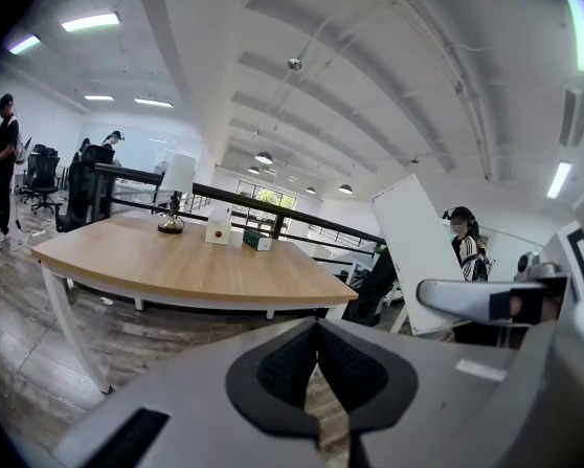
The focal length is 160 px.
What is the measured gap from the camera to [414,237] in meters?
0.13

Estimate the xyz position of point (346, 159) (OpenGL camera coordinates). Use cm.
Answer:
(198.4, 279.1, -535.7)

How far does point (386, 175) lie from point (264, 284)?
6.24m

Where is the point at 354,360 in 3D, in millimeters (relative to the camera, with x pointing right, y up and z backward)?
(29, -63, -61)

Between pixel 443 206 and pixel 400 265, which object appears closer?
pixel 400 265

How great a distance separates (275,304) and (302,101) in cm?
453.5

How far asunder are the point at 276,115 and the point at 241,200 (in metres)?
4.29

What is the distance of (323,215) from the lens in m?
6.81

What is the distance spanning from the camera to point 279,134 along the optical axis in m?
4.92

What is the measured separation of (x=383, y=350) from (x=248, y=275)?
54.4 centimetres

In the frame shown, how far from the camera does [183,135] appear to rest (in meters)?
4.32

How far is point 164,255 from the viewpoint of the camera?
0.49 metres

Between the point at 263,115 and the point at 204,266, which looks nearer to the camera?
the point at 204,266

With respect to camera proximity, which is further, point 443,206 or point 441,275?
point 443,206

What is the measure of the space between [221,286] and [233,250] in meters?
0.34

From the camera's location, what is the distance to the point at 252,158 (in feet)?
20.00

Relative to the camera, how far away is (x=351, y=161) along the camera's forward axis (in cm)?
537.5

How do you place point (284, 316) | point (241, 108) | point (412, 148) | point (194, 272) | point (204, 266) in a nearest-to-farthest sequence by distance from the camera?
point (194, 272) → point (204, 266) → point (284, 316) → point (412, 148) → point (241, 108)

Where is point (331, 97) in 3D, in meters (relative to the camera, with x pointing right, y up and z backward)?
(0.817, 3.167, -2.953)

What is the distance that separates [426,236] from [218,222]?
81.9cm

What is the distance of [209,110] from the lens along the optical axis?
3794 millimetres

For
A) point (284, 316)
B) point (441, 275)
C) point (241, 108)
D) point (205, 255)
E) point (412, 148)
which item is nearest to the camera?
point (441, 275)

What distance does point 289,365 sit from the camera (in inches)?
2.82
